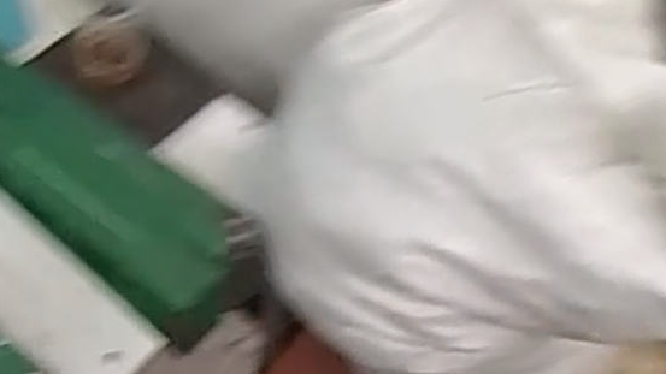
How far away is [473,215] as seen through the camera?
2.675ft

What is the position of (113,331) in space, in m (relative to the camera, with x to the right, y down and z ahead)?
(-0.237, 0.157, 0.978)

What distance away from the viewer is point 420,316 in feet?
2.95

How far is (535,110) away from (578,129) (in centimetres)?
3.9

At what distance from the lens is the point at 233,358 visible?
159.0 centimetres

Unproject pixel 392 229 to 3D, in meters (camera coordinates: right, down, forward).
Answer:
(0.052, 0.038, 0.842)

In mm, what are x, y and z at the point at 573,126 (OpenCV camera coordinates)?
(201, -50, 817)

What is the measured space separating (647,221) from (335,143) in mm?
278

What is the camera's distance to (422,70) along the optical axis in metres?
0.85

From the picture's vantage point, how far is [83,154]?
1.01 meters

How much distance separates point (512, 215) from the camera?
796 mm

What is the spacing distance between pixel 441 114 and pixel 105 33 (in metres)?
0.48

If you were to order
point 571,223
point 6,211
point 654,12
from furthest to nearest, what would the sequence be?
point 6,211 → point 654,12 → point 571,223

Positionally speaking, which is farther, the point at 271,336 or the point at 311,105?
the point at 271,336

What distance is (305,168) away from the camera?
90.8 centimetres

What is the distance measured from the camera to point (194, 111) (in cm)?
115.9

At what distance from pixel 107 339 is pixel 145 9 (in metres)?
0.67

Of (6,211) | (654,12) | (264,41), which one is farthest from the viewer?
(264,41)

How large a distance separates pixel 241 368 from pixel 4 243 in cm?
66.3

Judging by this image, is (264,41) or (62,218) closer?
(62,218)

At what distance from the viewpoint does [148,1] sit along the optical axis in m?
1.46

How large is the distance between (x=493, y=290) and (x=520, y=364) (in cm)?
43.5
